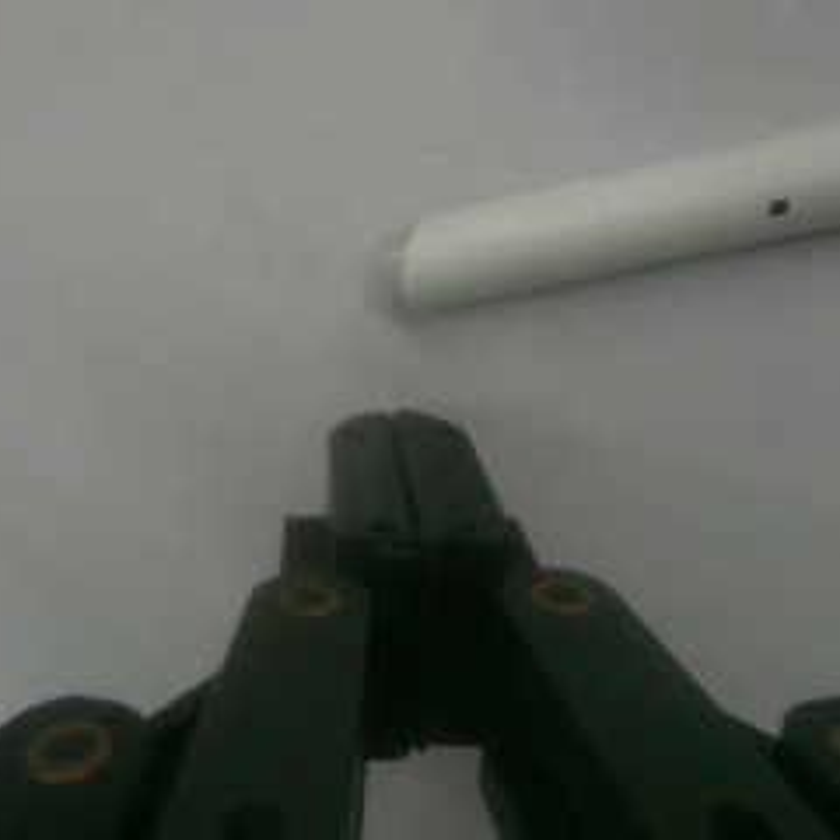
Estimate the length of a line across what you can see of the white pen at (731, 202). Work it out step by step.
Real span ≈ 1.3 cm
Edges: (720, 150), (741, 246)
Apparent span = √((741 - 720)² + (246 - 150)²) = 98 px
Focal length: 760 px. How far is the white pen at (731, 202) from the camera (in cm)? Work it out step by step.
Distance from the camera = focal length · real span / apparent span = 760 · 1.3 / 98 = 10.1 cm
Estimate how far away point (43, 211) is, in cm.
13.2
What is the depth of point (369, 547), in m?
0.07
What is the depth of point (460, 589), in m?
0.07
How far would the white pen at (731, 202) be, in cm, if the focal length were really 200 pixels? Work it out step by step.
Distance from the camera = focal length · real span / apparent span = 200 · 1.3 / 98 = 2.7 cm
